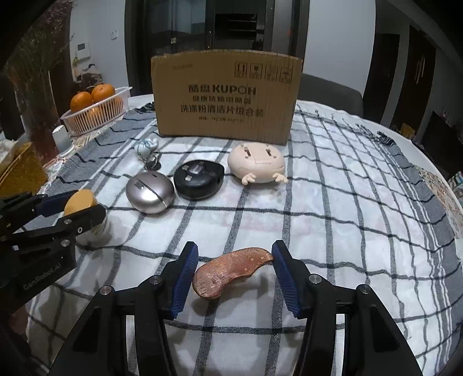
### Lit by the same flash from equal distance, which of the cardboard box at [217, 93] or the black round case at [198, 179] would block more of the light?
the cardboard box

### A snug case is made for the black round case at [198, 179] and another for the cardboard box at [217, 93]. Which case should the gripper reach for to store the black round case at [198, 179], the bigger box or the smaller box?
the smaller box

